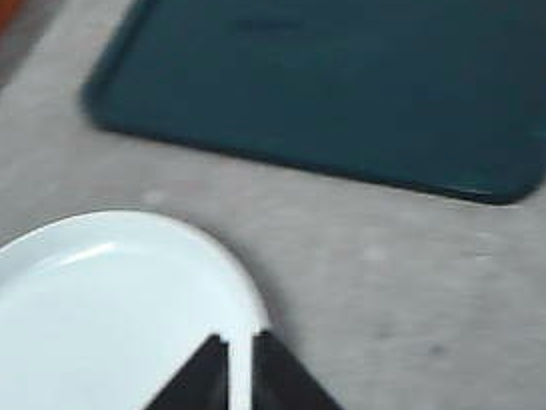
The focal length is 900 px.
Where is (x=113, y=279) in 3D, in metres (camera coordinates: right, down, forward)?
(-0.080, 0.037, 0.451)

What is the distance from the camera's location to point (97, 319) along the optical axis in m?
0.441

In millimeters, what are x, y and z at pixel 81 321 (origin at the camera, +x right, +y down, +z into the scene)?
(-94, 57, 443)

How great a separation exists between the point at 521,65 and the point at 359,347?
16.9 cm

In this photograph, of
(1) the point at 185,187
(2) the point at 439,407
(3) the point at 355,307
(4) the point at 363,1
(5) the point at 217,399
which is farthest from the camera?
(4) the point at 363,1

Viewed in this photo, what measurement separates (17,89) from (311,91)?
7.58 inches

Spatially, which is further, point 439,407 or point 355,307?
point 355,307

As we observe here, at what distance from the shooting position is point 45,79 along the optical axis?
550 mm

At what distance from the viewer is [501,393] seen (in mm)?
379

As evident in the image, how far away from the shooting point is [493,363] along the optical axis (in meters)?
0.386

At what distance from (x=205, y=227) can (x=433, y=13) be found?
6.79 inches

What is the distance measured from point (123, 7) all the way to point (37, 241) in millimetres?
182

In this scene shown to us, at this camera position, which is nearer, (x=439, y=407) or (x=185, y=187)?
(x=439, y=407)

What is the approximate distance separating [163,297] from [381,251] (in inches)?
4.21

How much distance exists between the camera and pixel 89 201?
0.489 m

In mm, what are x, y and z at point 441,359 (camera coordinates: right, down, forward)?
(71, 65, 392)

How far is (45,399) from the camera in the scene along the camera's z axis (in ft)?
1.394

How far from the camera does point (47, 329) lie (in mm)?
445

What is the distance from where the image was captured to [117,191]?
1.598 ft

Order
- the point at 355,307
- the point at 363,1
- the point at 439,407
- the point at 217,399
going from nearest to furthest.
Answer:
the point at 217,399
the point at 439,407
the point at 355,307
the point at 363,1

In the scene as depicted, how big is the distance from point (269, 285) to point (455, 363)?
9.3 cm

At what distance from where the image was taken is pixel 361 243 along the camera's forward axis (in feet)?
1.415

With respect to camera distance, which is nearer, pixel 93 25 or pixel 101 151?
pixel 101 151
